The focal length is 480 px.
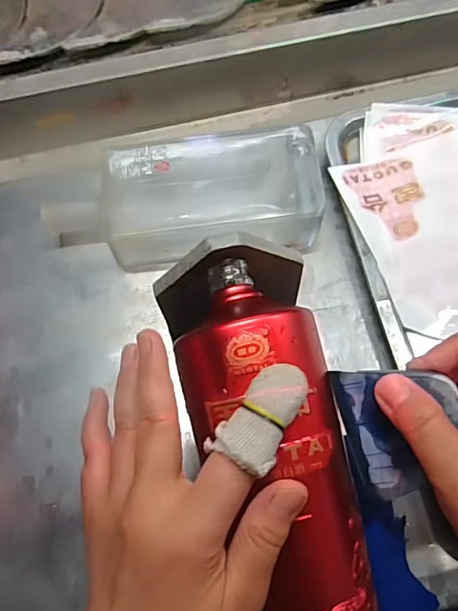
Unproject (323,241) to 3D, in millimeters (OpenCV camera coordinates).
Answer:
(83, -51, 430)

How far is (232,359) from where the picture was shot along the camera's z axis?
23.8 centimetres

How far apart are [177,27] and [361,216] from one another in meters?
0.252

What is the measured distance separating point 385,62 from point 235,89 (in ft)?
0.492

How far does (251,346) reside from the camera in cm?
23.8

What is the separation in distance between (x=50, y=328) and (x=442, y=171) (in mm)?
369

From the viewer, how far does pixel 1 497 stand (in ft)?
1.128

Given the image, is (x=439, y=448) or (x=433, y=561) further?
(x=433, y=561)

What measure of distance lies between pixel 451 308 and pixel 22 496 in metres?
0.368

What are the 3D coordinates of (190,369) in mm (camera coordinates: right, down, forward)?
(-21, 37, 259)

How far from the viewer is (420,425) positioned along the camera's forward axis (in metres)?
0.225

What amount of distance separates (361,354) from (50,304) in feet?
0.869

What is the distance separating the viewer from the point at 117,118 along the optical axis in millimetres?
491

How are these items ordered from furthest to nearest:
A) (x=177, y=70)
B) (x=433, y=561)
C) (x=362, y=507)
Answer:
(x=177, y=70) > (x=433, y=561) > (x=362, y=507)

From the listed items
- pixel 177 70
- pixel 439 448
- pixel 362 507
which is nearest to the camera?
pixel 439 448

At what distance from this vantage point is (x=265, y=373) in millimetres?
229

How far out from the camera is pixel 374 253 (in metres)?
0.398

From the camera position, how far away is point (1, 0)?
1.718 ft

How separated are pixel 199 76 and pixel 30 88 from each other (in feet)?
0.501

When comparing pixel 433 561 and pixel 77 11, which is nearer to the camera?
pixel 433 561

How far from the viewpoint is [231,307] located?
11.05 inches

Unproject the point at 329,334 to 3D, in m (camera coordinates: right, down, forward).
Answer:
(0.083, 0.028, 0.394)
